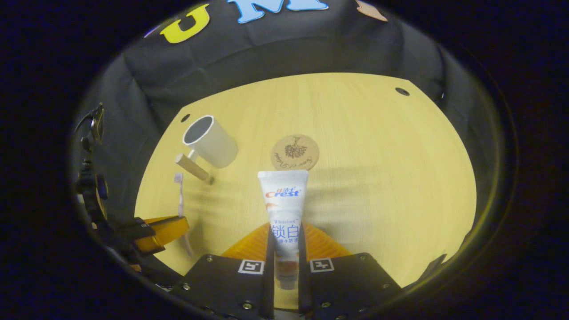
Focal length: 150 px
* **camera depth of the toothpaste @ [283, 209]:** 119 mm.
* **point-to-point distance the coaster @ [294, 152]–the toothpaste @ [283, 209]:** 168 mm.
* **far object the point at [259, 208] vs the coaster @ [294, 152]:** The coaster @ [294, 152].
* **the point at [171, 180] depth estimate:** 313 mm.
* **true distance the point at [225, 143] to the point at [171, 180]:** 241 mm.
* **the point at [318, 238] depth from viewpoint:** 105 mm.
